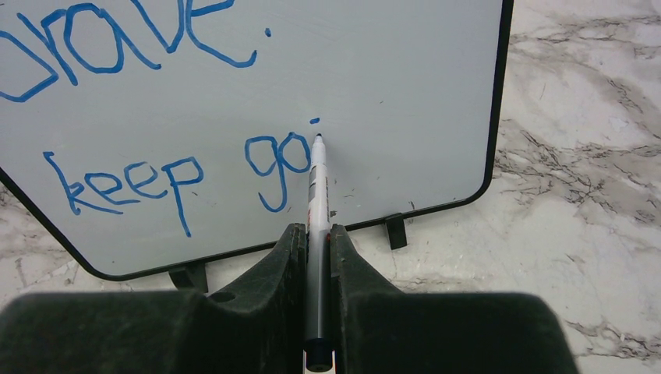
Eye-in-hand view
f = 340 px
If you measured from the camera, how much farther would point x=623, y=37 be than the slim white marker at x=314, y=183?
Taking the slim white marker at x=314, y=183 as the reference, point x=623, y=37 is farther away by 158 mm.

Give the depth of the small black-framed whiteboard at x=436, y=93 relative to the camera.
The small black-framed whiteboard at x=436, y=93 appears at a camera distance of 191 mm.

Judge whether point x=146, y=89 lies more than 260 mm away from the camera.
No

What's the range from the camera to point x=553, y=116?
Along the camera's viewing axis, point x=553, y=116 is 301 mm out.

